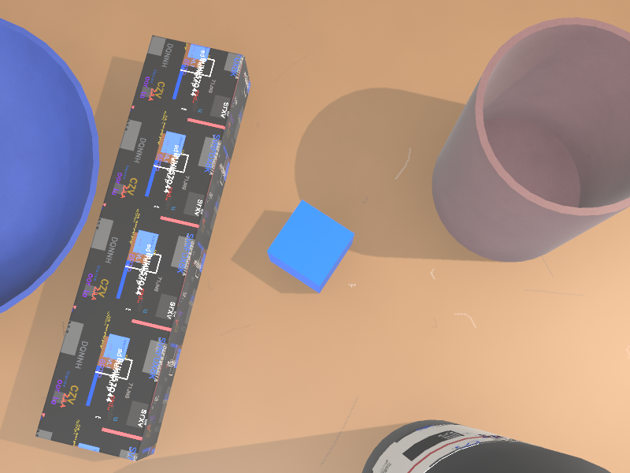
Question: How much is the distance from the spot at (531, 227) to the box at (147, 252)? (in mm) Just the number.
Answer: 174

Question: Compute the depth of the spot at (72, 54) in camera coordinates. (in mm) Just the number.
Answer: 427

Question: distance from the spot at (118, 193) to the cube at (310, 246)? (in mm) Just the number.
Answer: 95

